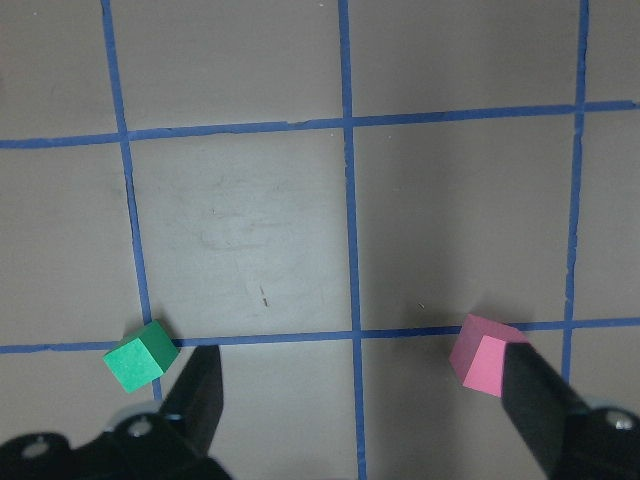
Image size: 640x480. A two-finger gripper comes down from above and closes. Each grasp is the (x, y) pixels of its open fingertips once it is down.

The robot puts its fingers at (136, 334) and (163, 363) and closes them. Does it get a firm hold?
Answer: No

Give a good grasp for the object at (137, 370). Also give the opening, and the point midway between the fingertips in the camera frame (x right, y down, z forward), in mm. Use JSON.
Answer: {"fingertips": [[124, 320], [163, 382]], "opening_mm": 84, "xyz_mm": [-207, 128, 528]}

